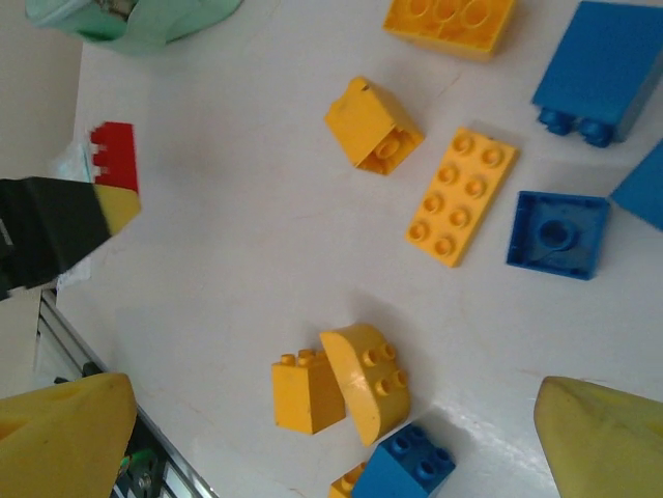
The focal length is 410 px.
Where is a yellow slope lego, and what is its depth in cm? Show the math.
Position in the image: (371, 381)
Opposite edges: (350, 325), (391, 428)
Size in the image = √((391 − 350)² + (428 − 325)²) = 111 px
Actual size ≈ 5.8 cm
Distance = focal length × actual size ÷ size in the image = 410 × 5.8 ÷ 111 = 21.4 cm
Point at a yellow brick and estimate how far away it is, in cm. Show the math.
Position in the image: (478, 163)
Opposite edges: (429, 253), (490, 139)
Size in the image = √((490 − 429)² + (253 − 139)²) = 129 px
Actual size ≈ 6.2 cm
Distance = focal length × actual size ÷ size in the image = 410 × 6.2 ÷ 129 = 19.7 cm
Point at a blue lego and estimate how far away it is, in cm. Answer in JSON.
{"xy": [557, 228], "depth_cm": 16.5}
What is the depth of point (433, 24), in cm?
19.8
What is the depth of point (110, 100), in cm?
48.8
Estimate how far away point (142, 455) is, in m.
0.410
